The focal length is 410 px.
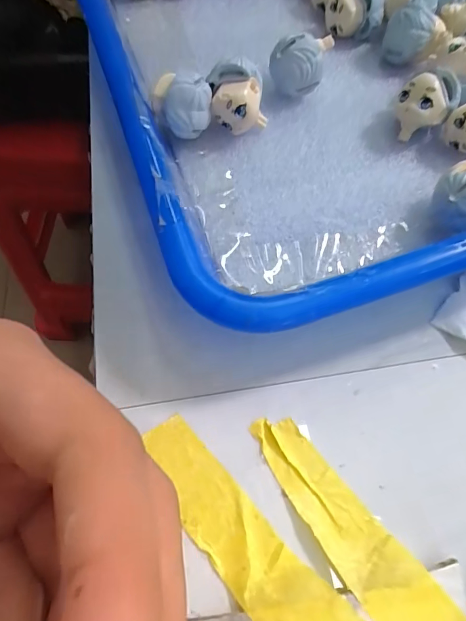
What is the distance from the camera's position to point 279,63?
0.581 ft

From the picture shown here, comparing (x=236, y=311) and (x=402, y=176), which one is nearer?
(x=236, y=311)

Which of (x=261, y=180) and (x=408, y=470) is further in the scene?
(x=261, y=180)

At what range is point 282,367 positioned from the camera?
13.8 cm

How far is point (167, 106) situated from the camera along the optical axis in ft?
0.527

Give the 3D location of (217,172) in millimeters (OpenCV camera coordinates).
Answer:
(-6, -57, 168)

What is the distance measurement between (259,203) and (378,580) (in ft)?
0.434

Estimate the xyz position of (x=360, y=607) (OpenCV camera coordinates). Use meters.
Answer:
(0.034, 0.079, 0.108)

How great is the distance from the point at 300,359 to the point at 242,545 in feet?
0.194

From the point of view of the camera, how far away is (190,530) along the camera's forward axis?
0.119 m

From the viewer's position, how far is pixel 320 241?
6.11 inches

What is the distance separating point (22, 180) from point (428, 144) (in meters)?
0.569

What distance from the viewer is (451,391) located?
140 millimetres

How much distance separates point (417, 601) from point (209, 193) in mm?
149

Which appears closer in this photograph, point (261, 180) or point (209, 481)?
point (209, 481)

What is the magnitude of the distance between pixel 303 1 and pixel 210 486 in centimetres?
25.7

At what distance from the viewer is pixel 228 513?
12.1 centimetres

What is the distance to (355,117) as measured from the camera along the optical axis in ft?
0.607

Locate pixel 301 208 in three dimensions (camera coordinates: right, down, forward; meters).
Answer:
(0.027, -0.041, 0.162)

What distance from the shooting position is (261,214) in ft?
0.529
